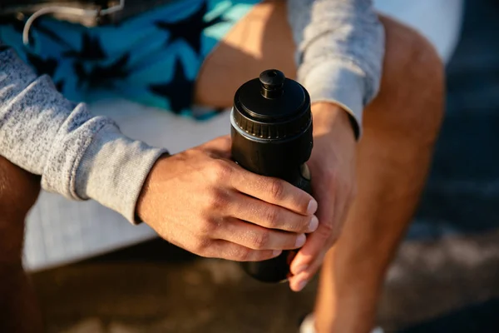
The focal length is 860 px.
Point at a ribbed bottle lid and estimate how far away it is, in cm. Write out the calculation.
Location: (272, 106)
Edges: (234, 104), (309, 108)
Apparent size = sqrt((309 - 234)^2 + (108 - 104)^2) = 75 px
True size ≈ 6.8 cm
Depth = focal length * true size / apparent size = 860 * 6.8 / 75 = 78.0 cm
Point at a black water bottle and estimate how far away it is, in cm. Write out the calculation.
Location: (272, 144)
Edges: (270, 69), (275, 280)
Apparent size = sqrt((275 - 270)^2 + (280 - 69)^2) = 211 px
True size ≈ 19.2 cm
Depth = focal length * true size / apparent size = 860 * 19.2 / 211 = 78.3 cm
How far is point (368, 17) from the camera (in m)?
1.035
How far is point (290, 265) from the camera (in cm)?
93.0
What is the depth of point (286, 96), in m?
0.781
